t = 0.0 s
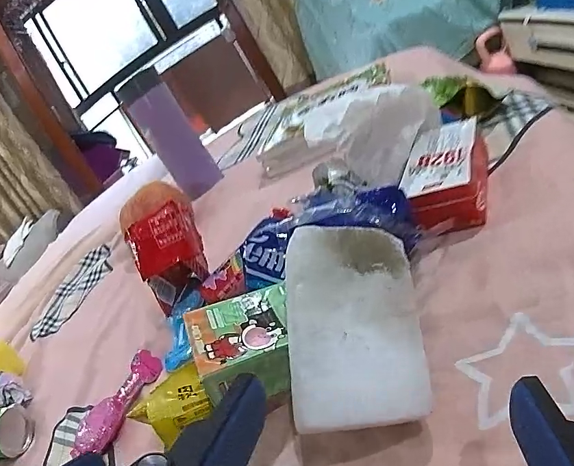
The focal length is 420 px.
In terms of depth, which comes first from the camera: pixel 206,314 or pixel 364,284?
pixel 364,284
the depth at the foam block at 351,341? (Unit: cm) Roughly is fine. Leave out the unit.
15
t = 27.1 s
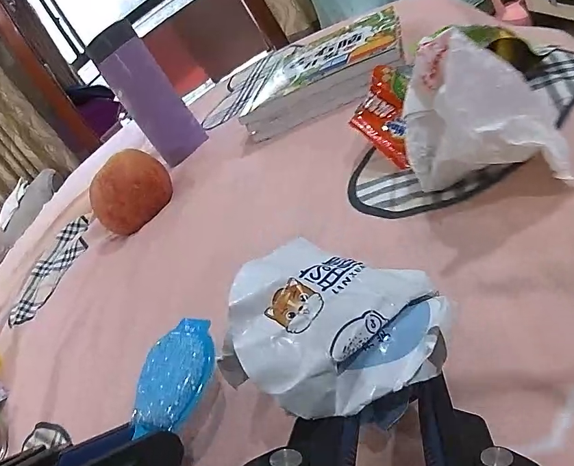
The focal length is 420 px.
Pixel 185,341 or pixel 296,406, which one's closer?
pixel 296,406
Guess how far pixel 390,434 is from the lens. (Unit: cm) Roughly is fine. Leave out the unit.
13
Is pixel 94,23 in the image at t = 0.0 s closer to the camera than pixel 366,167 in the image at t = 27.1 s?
No
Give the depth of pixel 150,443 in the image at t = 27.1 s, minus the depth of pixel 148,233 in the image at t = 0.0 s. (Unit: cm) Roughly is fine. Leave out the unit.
-16
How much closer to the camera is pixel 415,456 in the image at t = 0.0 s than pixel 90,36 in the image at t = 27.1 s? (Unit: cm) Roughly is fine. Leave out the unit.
316
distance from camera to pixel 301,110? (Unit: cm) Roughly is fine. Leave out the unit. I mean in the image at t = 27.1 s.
37
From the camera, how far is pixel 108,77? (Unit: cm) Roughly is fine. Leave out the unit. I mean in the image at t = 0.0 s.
361
